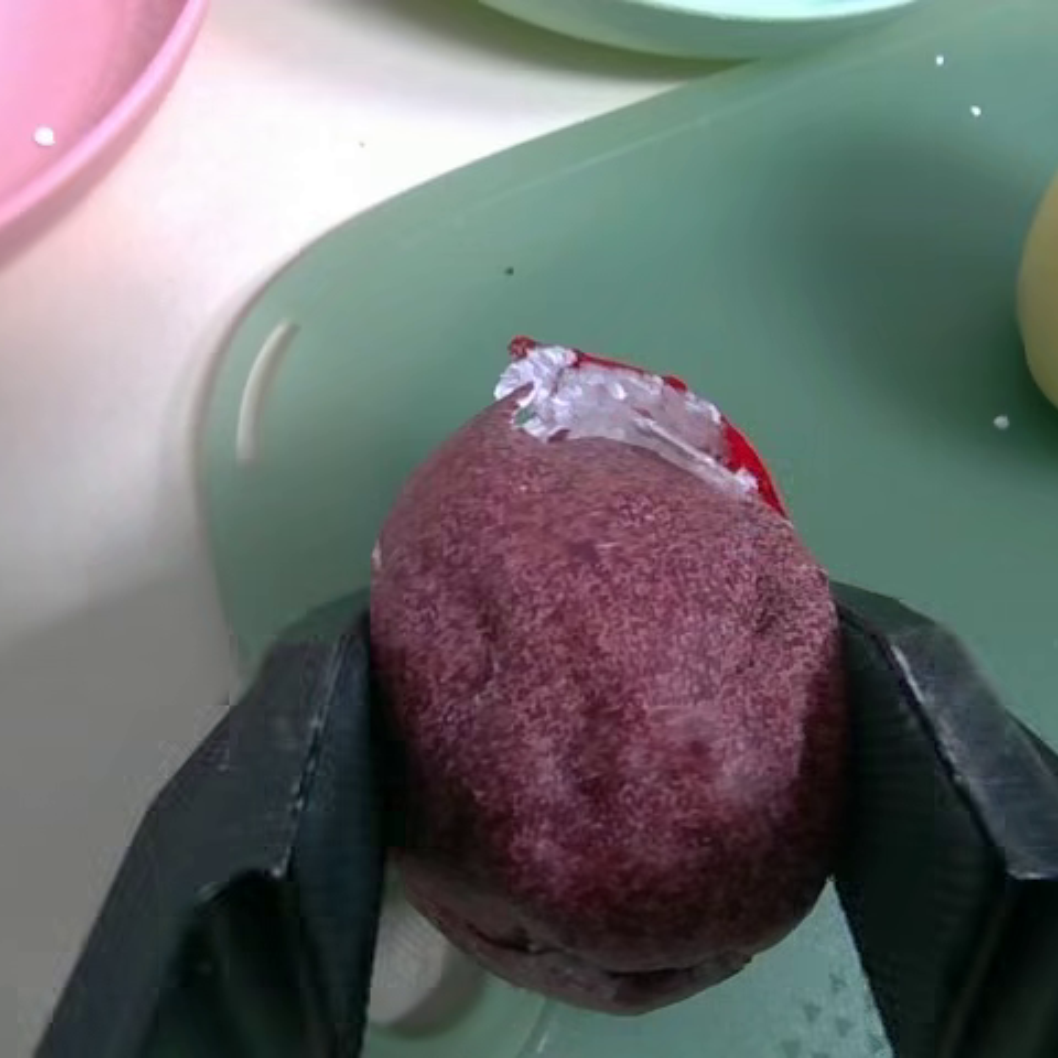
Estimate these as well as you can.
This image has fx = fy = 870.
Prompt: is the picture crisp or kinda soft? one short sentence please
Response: it's a bit soft and grainy, with smeary compression around some edges.

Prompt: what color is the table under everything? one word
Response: white

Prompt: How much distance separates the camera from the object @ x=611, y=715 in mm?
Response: 69

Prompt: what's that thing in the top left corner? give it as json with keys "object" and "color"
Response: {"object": "part of a round dish, maybe a bowl or plate", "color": "pink"}

